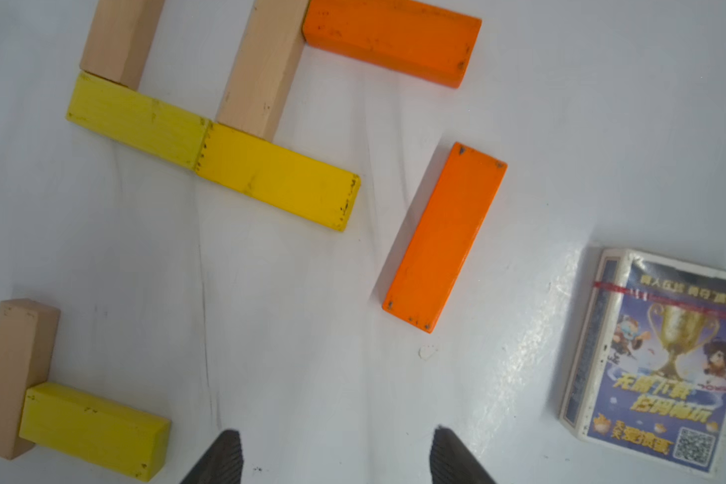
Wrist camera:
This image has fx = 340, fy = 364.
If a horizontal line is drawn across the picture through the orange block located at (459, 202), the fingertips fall below it.
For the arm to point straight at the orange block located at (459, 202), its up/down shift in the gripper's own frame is 36 millimetres up.
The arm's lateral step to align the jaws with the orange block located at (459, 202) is 61 millimetres right.
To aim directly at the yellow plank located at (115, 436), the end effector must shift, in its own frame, down.
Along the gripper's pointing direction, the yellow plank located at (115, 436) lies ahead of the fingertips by 69 millimetres.
